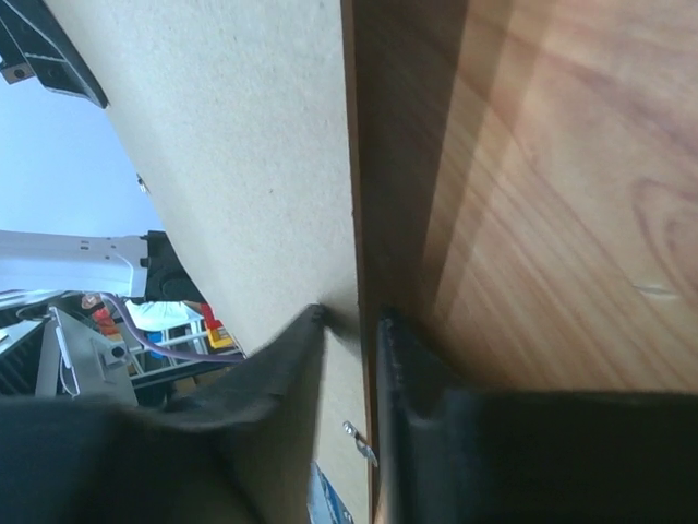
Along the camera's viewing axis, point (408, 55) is 4.2 inches out.
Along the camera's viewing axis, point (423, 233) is 4.7 inches out.
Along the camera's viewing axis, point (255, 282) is 8.8 inches out.
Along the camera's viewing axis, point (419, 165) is 4.5 inches out.
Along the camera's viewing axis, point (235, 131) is 5.7 inches out.
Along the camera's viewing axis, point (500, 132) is 3.1 inches out.
